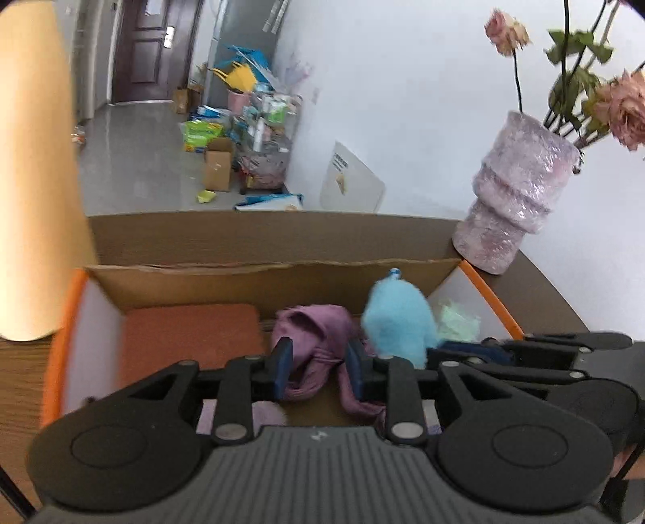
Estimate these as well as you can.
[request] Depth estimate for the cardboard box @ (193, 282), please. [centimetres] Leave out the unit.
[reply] 19.3
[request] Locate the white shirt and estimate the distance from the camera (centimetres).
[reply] White shirt not found.
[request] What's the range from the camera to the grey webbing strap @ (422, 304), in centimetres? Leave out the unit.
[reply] No grey webbing strap visible.
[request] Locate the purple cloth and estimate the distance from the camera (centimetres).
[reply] (315, 334), 19.5 centimeters
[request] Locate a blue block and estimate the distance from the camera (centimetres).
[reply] No blue block in view.
